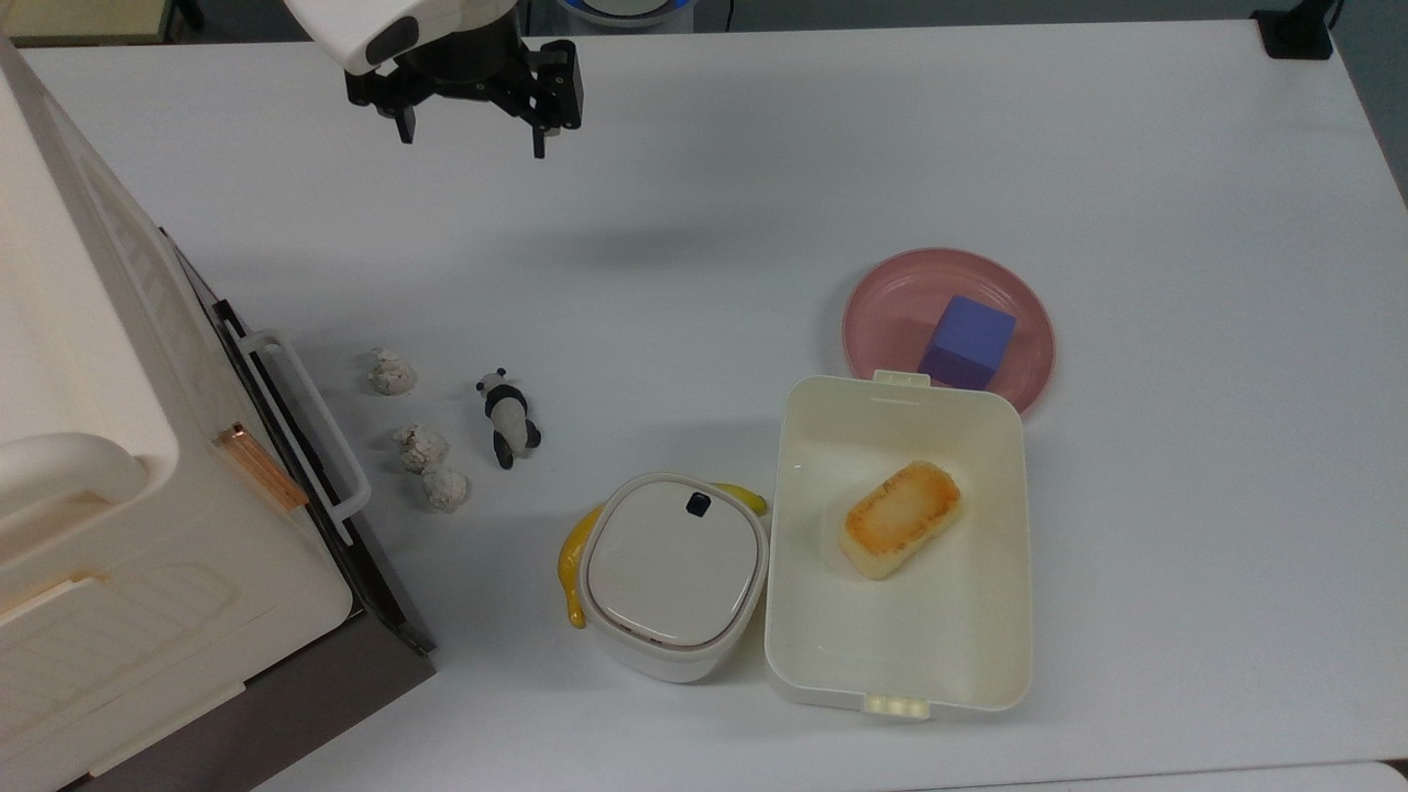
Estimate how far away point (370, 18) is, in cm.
49.8
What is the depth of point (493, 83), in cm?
62.6
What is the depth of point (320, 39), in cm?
50.3
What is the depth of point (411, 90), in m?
0.632
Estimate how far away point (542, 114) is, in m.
0.664
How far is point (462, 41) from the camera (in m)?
0.555
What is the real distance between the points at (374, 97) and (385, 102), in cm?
1.1
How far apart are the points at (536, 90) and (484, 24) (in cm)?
11.3
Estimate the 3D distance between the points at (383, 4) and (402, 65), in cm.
12.1
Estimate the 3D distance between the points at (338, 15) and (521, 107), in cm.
16.1
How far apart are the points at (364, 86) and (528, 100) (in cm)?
10.5
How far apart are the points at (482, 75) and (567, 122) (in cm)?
8.5
